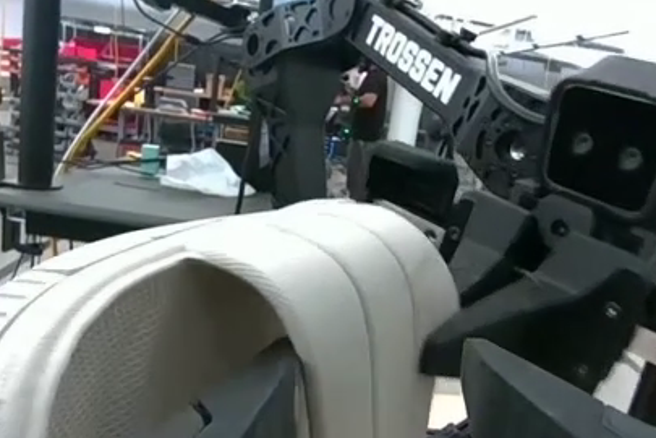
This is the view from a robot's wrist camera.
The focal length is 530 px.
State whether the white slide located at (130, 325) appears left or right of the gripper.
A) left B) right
A
